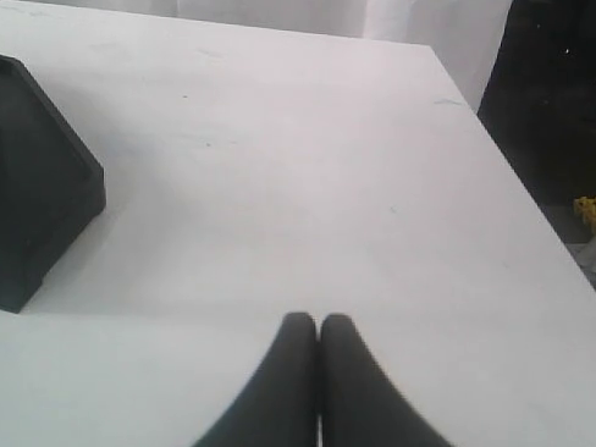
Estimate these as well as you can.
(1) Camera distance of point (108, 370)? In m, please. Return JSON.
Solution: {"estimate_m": 0.30}
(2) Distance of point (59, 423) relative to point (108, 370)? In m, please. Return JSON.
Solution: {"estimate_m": 0.03}
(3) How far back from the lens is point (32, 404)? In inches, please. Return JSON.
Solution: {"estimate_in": 11}
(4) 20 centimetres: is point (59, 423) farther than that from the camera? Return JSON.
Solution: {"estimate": true}
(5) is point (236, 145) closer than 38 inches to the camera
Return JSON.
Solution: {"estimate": true}
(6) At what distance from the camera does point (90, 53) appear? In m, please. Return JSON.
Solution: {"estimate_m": 0.58}
